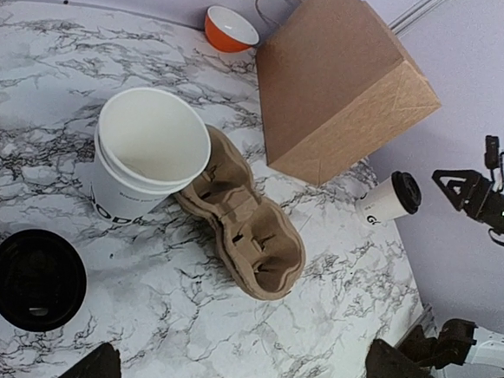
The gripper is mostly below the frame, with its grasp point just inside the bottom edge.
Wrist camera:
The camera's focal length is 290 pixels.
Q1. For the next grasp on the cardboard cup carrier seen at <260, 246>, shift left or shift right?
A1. right

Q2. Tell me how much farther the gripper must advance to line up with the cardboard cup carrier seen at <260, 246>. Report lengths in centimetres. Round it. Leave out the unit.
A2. 25

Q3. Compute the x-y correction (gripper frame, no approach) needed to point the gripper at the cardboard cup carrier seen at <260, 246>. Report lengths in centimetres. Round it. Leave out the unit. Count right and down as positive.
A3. [2, 11]

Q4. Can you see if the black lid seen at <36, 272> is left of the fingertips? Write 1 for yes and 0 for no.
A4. 1

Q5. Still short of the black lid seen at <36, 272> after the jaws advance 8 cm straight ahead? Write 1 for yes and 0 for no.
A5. 1

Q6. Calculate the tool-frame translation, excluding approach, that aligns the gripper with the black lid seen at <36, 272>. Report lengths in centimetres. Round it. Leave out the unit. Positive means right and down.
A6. [-18, 6]

